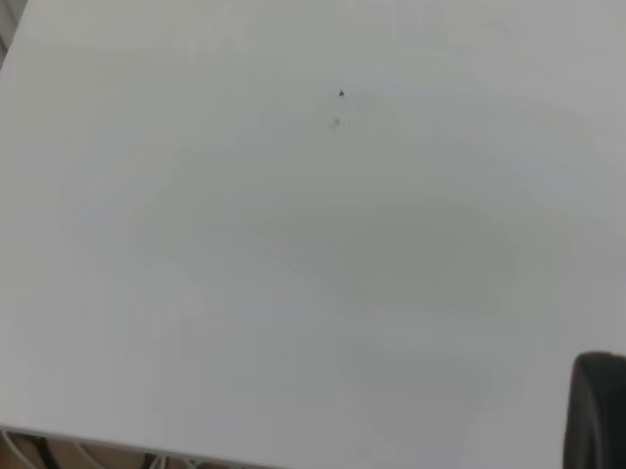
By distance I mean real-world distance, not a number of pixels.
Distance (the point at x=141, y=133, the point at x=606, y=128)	0.291 metres
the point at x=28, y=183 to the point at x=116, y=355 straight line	0.128 metres
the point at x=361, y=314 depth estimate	0.506 metres
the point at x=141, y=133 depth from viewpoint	0.563 metres
